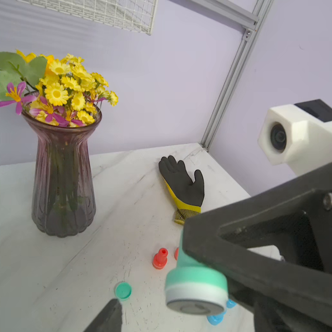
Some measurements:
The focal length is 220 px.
* **the stamp near (196, 289) vertical misalignment, end effector frame:** 2 centimetres up
